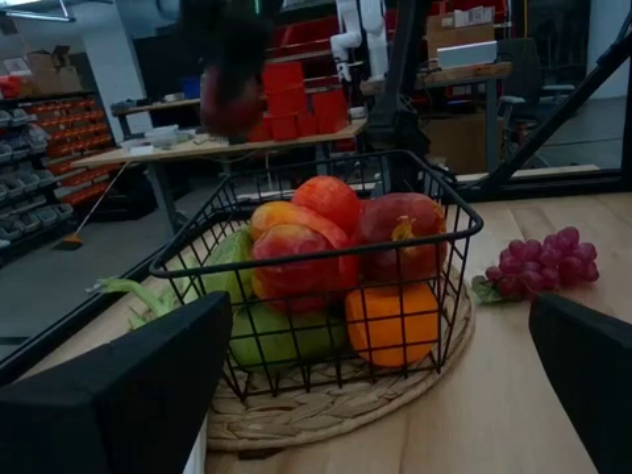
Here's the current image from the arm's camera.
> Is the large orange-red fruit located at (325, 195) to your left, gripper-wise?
yep
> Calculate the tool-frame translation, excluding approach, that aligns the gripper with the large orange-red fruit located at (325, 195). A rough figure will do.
3 cm left, 4 cm down
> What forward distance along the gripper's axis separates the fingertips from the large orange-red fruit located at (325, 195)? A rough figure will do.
roughly 28 cm
